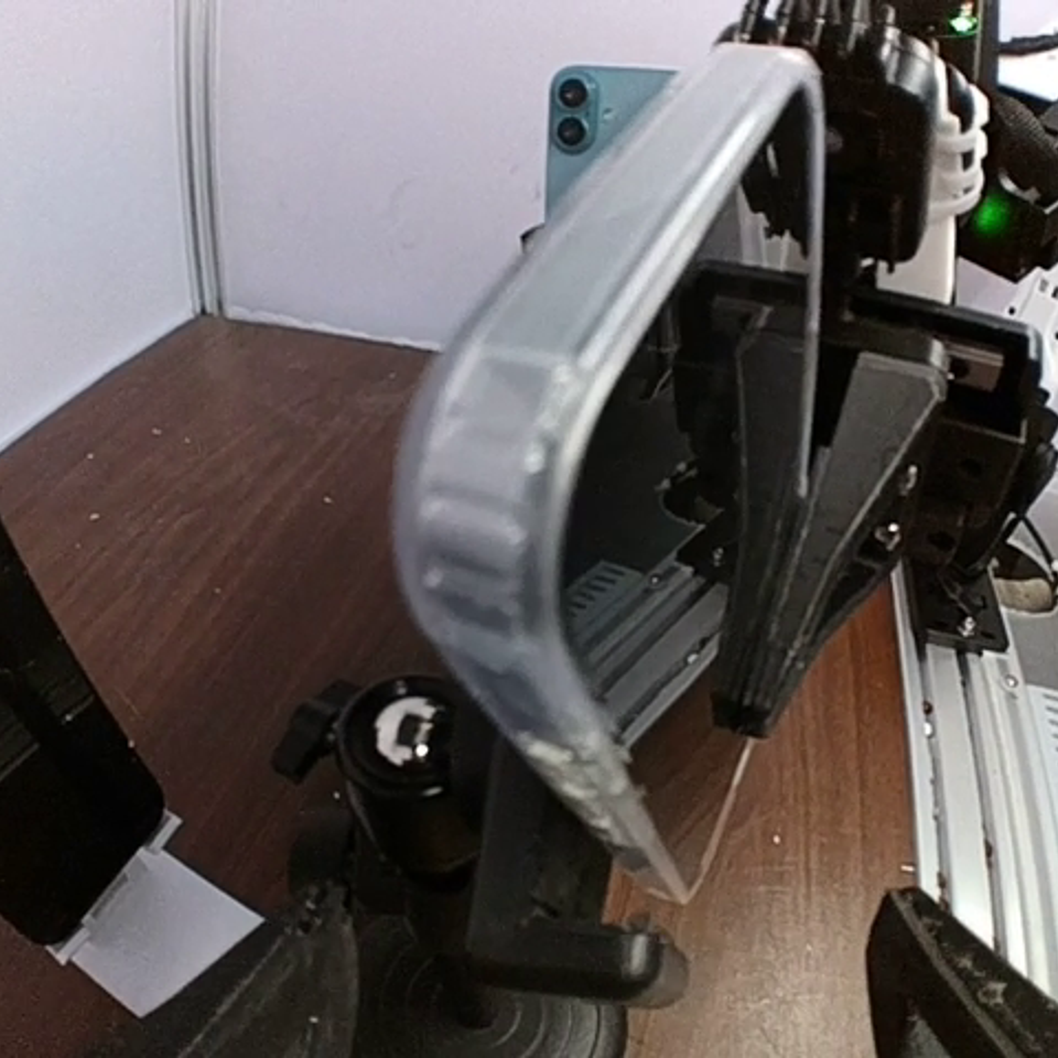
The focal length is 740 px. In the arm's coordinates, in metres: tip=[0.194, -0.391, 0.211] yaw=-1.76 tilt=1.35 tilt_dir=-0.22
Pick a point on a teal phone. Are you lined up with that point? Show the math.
Teal phone: at (594, 104)
Going straight down, the gripper lands: below the picture
Gap right in the picture ≈ -0.016 m
Gap up in the picture ≈ 0.303 m
Picture right, in the arm's axes = (cos(yaw), sin(yaw)) = (cos(-1.76), sin(-1.76)) = (-0.188, -0.982)
Picture up, in the arm's axes = (-sin(yaw), cos(yaw)) = (0.982, -0.188)
Move = gap right · picture right + gap up · picture up = -0.016 · (-0.188, -0.982) + 0.303 · (0.982, -0.188) = (0.301, -0.041) m
Goal = tip + move = (0.194, -0.391) + (0.301, -0.041) = (0.495, -0.432) m
Distance to move = √(0.301² + (-0.041)²) = 0.304 m
Lined up (within 0.02 m)? 0.304 ≥ 0.02, so no
